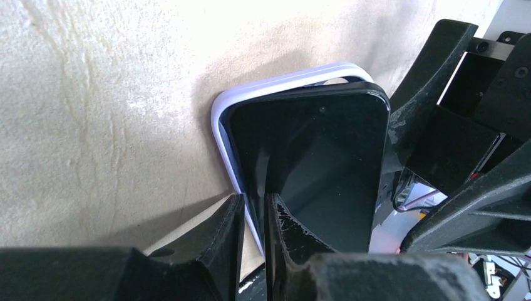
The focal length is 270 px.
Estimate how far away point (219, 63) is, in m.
0.119
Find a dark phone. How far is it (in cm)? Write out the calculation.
Pixel: (307, 132)
Endpoints: (237, 167), (381, 167)
Span in pixels = 381 - 237 = 144 px
Physical span ~ 7.1 cm
Depth = focal length * physical span / span in pixels = 270 * 7.1 / 144 = 13.3 cm
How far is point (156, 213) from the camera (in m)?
0.125
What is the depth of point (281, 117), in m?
0.118
